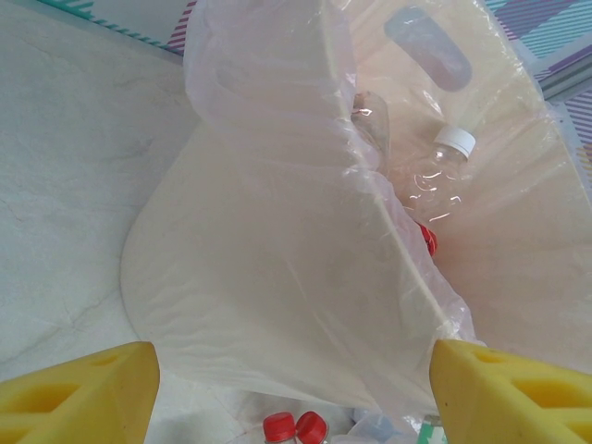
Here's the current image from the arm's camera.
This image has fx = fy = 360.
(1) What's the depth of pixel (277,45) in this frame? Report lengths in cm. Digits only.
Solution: 11.1
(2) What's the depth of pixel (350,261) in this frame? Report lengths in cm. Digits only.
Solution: 10.7
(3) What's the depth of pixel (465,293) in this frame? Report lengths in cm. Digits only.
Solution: 29.0
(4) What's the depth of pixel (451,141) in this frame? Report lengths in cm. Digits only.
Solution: 29.6
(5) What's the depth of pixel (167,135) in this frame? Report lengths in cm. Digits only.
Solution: 40.8
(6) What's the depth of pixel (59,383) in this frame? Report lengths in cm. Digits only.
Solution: 7.0
